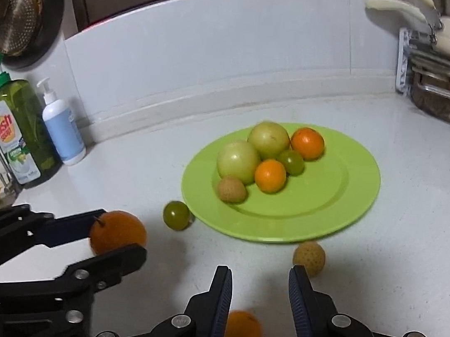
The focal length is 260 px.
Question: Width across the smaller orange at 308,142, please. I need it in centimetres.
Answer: 4.1

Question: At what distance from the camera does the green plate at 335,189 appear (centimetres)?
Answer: 25.8

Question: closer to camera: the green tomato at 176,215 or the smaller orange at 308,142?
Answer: green tomato

